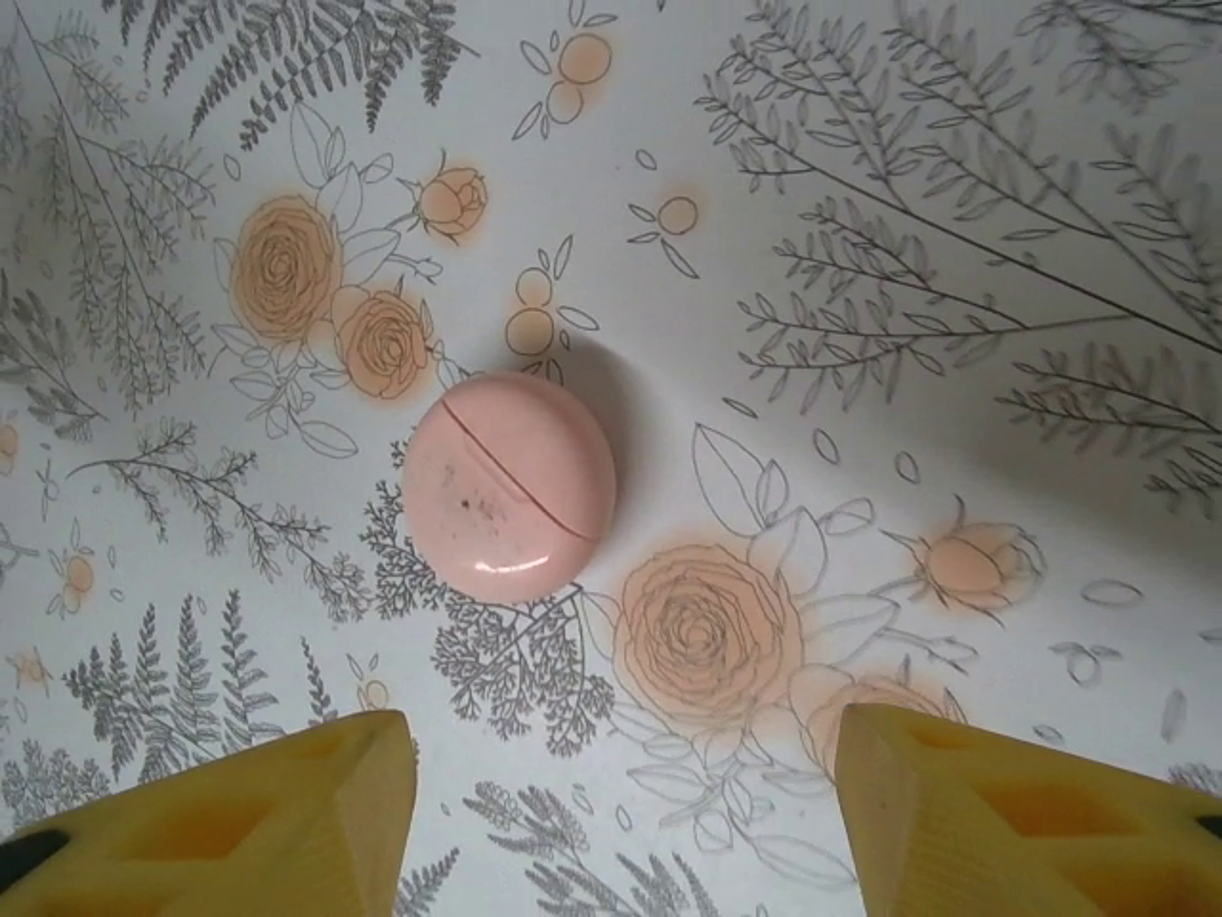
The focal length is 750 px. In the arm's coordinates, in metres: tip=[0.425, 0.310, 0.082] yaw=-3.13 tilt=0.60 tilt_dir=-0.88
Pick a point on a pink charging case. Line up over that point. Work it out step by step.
Pink charging case: pixel (506, 463)
Going straight down, the gripper lands at: (749, 634)
Offset right in the picture ≈ -0.044 m
Offset up in the picture ≈ 0.036 m
Picture right, in the arm's axes = (cos(yaw), sin(yaw)) = (cos(-3.13), sin(-3.13)) = (-1.000, -0.012)
Picture up, in the arm's axes = (-sin(yaw), cos(yaw)) = (0.012, -1.000)
Move = offset right × picture right + offset up × picture up = -0.044 × (-1.000, -0.012) + 0.036 × (0.012, -1.000) = (0.044, -0.035) m
Goal = tip + move = (0.425, 0.310) + (0.044, -0.035) = (0.469, 0.275) m
Length of the move = √(0.044² + (-0.035)²) = 0.056 m
Lined up before moving (within 0.02 m)? 0.056 ≥ 0.02, so no
